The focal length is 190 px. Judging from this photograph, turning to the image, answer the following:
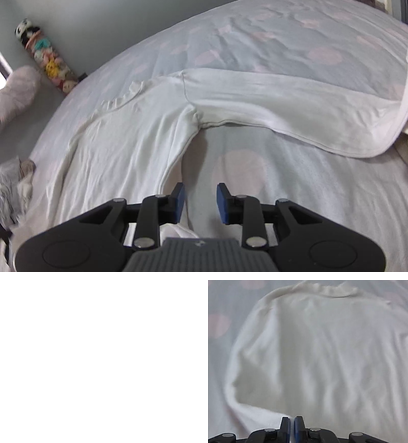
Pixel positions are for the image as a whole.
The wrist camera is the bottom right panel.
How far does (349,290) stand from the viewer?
1.695 feet

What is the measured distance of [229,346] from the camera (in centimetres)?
33.0

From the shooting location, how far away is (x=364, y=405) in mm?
306

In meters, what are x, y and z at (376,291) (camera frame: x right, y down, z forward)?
(0.230, -0.234, 0.593)

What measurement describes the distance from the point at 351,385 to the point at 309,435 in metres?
0.231

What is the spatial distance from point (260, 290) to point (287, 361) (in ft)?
0.773

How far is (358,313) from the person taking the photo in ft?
1.544

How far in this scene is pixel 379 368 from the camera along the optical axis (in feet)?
1.198

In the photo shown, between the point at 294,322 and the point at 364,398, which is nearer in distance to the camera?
the point at 364,398

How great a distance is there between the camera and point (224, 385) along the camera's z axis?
281 mm

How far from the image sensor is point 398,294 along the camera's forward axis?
2.056 ft

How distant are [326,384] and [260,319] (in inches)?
7.43

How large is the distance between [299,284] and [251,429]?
37.7 cm

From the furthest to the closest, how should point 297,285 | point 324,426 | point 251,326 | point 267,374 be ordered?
1. point 297,285
2. point 251,326
3. point 267,374
4. point 324,426

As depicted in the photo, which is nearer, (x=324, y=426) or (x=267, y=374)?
(x=324, y=426)

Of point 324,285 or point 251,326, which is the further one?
point 324,285

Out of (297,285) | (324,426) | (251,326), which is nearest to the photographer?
(324,426)

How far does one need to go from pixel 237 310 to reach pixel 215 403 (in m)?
0.222

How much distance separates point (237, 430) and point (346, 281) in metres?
0.548

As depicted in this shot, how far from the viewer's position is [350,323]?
1.424 feet

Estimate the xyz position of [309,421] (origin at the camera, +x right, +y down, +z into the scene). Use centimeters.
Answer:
(0.3, 8.5, 26.9)

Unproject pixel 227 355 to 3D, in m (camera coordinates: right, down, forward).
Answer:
(-0.140, -0.012, 0.318)

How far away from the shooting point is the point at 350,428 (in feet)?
0.903
